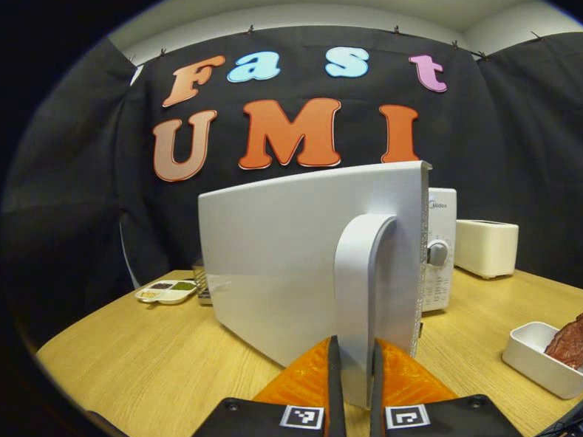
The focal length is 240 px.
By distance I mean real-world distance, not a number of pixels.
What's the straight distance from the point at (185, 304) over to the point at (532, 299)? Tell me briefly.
Just about 803 mm.
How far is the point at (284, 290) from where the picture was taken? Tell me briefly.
Estimated at 190 mm.
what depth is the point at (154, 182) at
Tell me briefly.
I'd estimate 892 mm.
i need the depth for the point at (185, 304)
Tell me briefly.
Maybe 498 mm.
